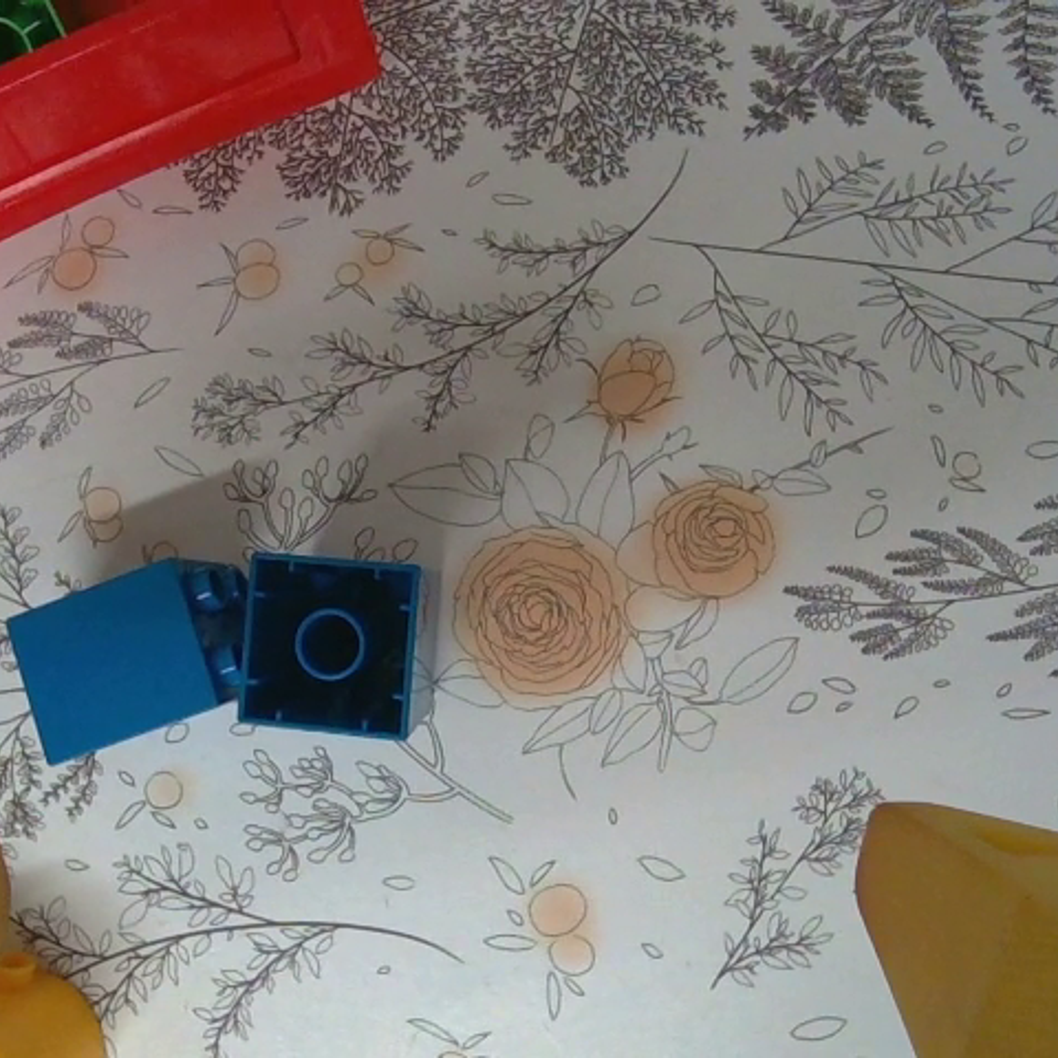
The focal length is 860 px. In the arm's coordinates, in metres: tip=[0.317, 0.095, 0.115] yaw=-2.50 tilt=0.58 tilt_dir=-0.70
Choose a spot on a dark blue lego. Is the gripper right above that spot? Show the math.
Dark blue lego: at (131, 655)
Going straight down, the gripper lands at: (494, 740)
Error right in the image: about -0.069 m
Error up in the image: about 0.021 m
Image right, in the arm's axes = (cos(yaw), sin(yaw)) = (cos(-2.50), sin(-2.50)) = (-0.801, -0.598)
Image up, in the arm's axes = (-sin(yaw), cos(yaw)) = (0.598, -0.801)
Move = error right * image right + error up * image up = -0.069 * (-0.801, -0.598) + 0.021 * (0.598, -0.801) = (0.068, 0.024) m
Goal = tip + move = (0.317, 0.095) + (0.068, 0.024) = (0.385, 0.119) m
Length of the move = sqrt(0.068^2 + 0.024^2) = 0.072 m
Lined up (within 0.02 m)? 0.072 >= 0.02, so no
